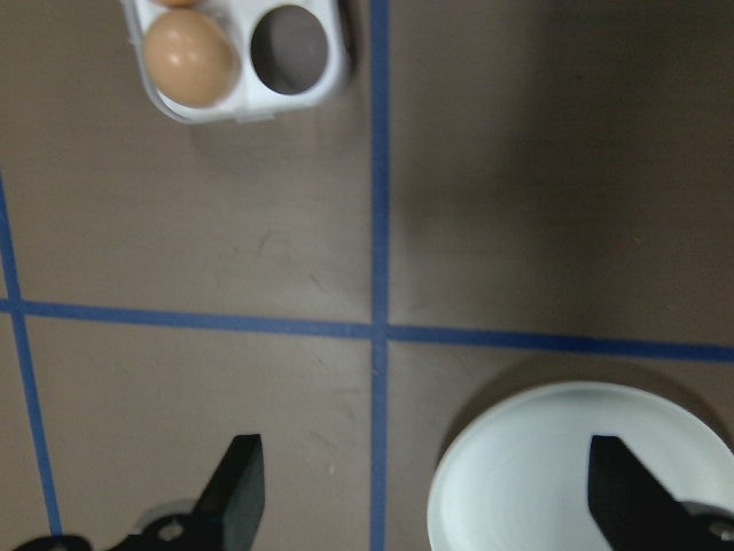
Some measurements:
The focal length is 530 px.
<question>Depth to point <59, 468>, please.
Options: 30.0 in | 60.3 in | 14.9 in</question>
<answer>14.9 in</answer>
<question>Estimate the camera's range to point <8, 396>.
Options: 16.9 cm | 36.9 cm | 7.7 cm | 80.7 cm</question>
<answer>36.9 cm</answer>
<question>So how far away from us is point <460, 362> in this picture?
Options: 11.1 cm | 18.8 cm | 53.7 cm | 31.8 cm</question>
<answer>31.8 cm</answer>
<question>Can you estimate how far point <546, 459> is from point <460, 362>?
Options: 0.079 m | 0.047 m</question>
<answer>0.079 m</answer>
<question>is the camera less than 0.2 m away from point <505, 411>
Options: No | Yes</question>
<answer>No</answer>
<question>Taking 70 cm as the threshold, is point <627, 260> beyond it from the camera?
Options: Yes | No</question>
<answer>No</answer>
